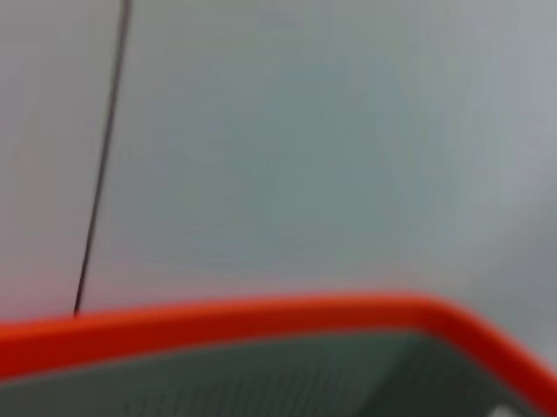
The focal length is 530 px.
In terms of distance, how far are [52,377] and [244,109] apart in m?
0.162

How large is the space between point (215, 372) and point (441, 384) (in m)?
0.176

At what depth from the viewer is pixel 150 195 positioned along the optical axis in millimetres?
257

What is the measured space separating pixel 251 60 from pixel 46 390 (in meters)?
0.190

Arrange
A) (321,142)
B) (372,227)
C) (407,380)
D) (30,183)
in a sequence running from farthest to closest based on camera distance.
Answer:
1. (407,380)
2. (372,227)
3. (321,142)
4. (30,183)

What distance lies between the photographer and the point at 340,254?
34.7 centimetres

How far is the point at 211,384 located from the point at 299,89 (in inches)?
7.08

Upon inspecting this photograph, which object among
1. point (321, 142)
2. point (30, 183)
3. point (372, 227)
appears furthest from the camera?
point (372, 227)

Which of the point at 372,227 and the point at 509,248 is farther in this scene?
the point at 509,248

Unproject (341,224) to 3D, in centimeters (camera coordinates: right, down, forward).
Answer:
(4.3, 0.8, 33.4)

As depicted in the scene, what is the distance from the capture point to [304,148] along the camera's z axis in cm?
29.1

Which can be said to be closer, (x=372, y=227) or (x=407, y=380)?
(x=372, y=227)

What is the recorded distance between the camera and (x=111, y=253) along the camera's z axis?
0.858 ft

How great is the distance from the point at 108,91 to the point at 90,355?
0.433ft

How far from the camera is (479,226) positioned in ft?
1.331

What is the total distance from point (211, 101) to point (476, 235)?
0.836 feet

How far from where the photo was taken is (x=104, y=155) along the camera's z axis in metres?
0.236

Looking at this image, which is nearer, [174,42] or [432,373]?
[174,42]

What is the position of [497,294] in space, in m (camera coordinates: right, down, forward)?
(0.195, 0.072, 0.466)

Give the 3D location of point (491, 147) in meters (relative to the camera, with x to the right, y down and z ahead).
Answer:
(0.150, -0.045, 0.367)

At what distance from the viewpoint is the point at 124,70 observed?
223mm

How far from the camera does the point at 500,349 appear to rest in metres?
0.377

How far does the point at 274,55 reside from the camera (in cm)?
25.5
